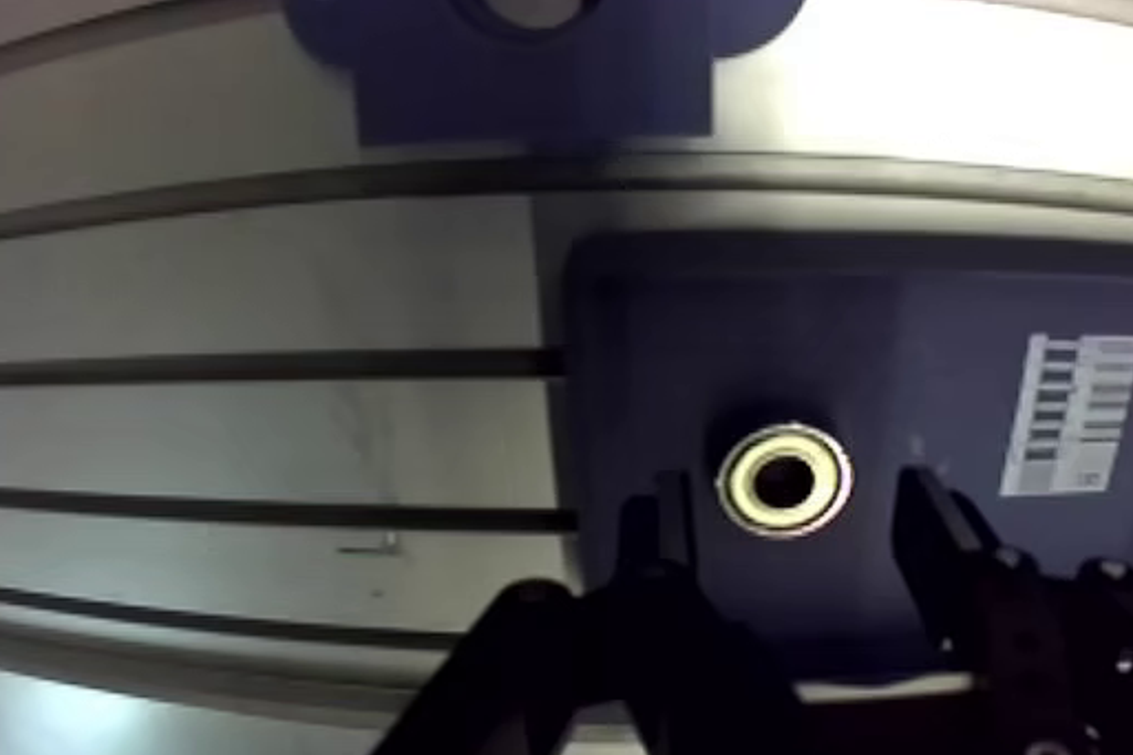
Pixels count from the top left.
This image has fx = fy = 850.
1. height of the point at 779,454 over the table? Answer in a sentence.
Its height is 1.6 centimeters.
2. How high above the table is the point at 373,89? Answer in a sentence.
It's 2.6 centimeters up.
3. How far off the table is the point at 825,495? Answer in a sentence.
It's 1.7 centimeters up.
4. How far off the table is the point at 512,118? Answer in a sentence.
It's 2.6 centimeters up.
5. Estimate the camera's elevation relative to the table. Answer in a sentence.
It's 19.7 centimeters up.
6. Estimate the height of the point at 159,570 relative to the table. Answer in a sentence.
It's 0.0 centimeters up.
